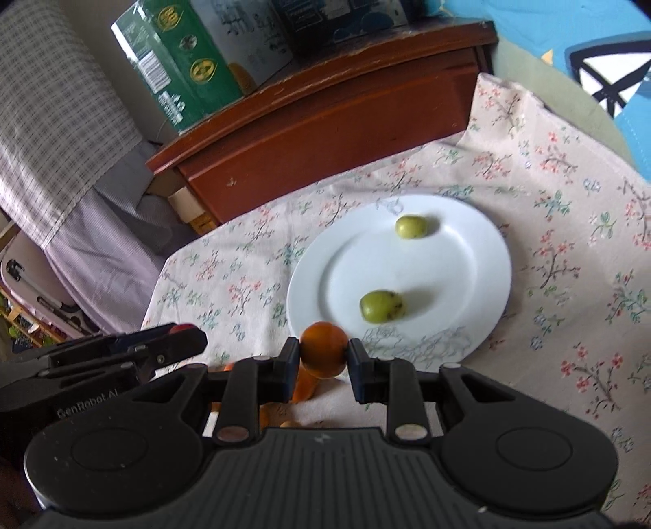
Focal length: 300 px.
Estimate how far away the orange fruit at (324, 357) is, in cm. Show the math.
Real size ≈ 2.7 cm
Edge pixels: (324, 322), (324, 378)
Size in pixels = 378 − 322 = 56 px
Depth = focal length × real size / size in pixels = 300 × 2.7 / 56 = 14.5 cm
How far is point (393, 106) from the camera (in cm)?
32.3
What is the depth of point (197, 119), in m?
0.321
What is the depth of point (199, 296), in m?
0.387
